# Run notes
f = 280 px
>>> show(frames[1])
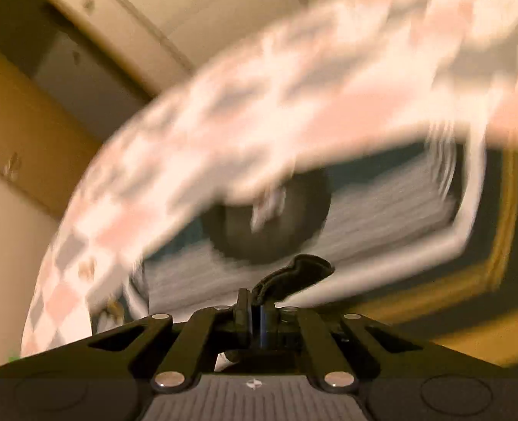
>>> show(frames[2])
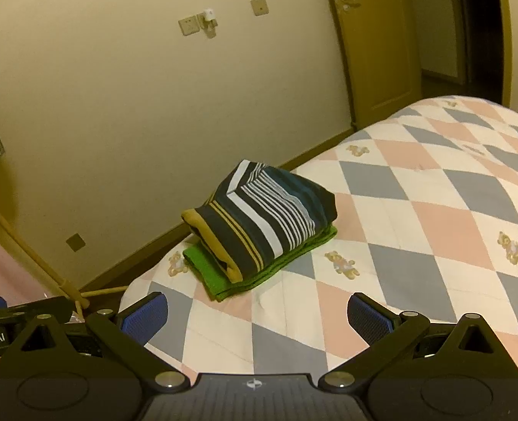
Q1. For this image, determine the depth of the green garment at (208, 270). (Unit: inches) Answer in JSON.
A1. {"answer_in": 21.1}

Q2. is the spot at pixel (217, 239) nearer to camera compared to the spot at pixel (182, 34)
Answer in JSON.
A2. {"answer": true}

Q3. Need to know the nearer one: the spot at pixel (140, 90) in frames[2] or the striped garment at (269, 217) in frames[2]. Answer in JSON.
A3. {"answer": "striped garment at (269, 217) in frames[2]"}

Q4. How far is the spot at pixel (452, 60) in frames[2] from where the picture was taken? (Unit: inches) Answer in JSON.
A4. {"answer_in": 91.2}

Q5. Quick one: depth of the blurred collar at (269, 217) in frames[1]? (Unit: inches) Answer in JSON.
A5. {"answer_in": 12.8}

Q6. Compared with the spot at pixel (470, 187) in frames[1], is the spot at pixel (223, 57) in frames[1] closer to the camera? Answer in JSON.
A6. {"answer": false}

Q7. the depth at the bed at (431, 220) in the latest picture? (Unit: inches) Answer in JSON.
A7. {"answer_in": 20.1}

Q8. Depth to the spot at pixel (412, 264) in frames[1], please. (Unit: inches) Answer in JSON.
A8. {"answer_in": 7.9}

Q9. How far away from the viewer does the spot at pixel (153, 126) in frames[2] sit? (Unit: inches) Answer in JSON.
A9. {"answer_in": 50.8}

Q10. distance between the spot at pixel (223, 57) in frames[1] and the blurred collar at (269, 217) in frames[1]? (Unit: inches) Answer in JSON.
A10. {"answer_in": 30.8}

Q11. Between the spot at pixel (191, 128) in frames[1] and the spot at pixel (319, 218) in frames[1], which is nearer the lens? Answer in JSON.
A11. {"answer": "spot at pixel (319, 218) in frames[1]"}

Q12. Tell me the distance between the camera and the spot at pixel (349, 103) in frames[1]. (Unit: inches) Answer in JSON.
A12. {"answer_in": 14.3}

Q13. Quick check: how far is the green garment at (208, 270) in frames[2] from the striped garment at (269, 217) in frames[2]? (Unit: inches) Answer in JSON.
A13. {"answer_in": 6.2}

